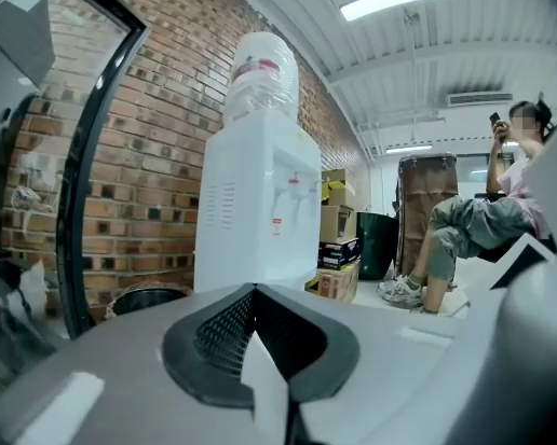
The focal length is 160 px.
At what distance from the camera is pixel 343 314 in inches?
2.93

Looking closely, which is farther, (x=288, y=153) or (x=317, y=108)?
(x=317, y=108)

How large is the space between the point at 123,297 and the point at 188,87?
0.863 m

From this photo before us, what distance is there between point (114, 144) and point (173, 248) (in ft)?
1.417

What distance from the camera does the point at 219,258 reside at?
39.4cm

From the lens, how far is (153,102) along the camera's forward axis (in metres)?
0.405

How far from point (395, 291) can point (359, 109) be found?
12.063 ft

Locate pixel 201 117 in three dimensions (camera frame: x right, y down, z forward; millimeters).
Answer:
(-330, -461, 574)

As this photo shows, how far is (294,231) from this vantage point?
0.469 meters

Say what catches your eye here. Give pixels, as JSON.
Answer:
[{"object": "seated person", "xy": [470, 232]}]

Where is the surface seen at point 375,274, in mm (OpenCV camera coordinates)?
(1023, 555, 1621)

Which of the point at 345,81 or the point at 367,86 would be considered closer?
the point at 345,81

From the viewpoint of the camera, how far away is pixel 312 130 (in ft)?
4.791

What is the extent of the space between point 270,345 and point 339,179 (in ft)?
3.356

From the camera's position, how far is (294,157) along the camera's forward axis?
39.3 cm

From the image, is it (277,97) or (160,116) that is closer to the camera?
(277,97)

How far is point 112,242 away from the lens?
1.209 ft

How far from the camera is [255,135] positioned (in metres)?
0.331
